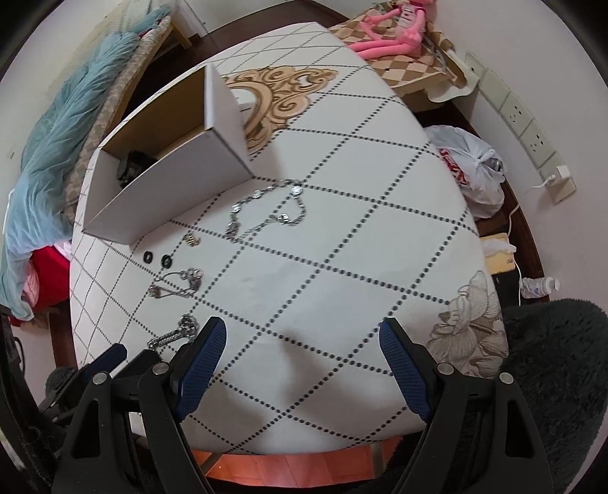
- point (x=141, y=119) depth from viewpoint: 184 mm
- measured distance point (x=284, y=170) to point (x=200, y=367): 161 mm
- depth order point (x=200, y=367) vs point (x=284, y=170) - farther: point (x=284, y=170)
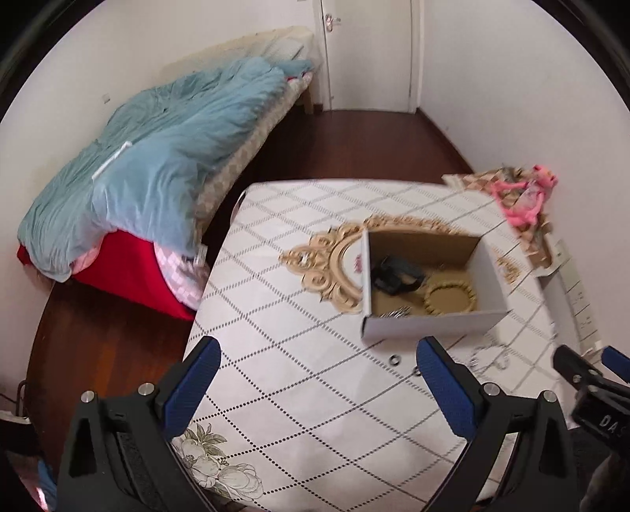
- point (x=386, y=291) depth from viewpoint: 316 mm
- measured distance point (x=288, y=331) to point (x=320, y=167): 1236 mm
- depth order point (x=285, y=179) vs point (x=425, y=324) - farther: point (x=285, y=179)
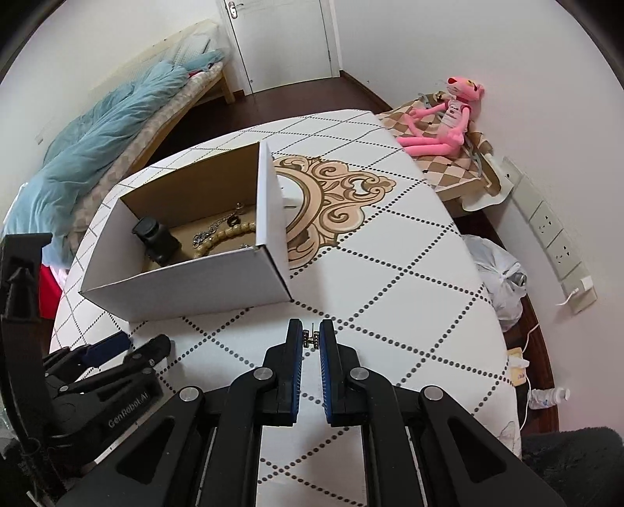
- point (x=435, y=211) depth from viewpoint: 205 mm
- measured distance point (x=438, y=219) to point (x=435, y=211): 11 mm
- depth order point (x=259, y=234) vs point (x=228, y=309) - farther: point (x=228, y=309)
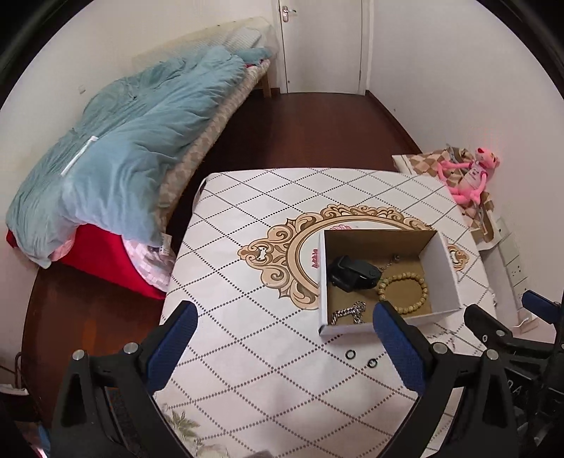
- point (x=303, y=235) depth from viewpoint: 350 mm
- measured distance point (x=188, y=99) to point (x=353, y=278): 704 mm
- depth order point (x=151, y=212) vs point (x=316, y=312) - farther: point (x=151, y=212)
